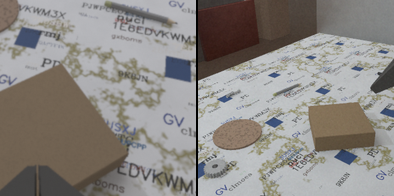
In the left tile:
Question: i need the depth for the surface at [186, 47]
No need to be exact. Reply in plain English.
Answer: The distance between the lens and the surface at [186, 47] is 36 cm.

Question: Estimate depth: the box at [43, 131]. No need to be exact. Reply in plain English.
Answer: The z-distance from the camera to the box at [43, 131] is 24 cm.

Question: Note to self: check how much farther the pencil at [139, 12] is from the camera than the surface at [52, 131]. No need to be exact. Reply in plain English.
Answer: The additional distance from the camera to the pencil at [139, 12], beyond the surface at [52, 131], is 13 cm.

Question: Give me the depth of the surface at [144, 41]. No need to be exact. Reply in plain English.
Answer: From the lens, the surface at [144, 41] is about 35 cm away.

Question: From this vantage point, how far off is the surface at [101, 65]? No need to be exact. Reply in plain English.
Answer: The surface at [101, 65] lies at roughly 32 cm from the camera.

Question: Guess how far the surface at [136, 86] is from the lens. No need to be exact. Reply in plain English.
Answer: Seen from the camera, the surface at [136, 86] lies at a depth of 32 cm.

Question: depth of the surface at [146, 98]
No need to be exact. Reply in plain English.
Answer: From the viewpoint of this photo, the surface at [146, 98] is 31 cm away.

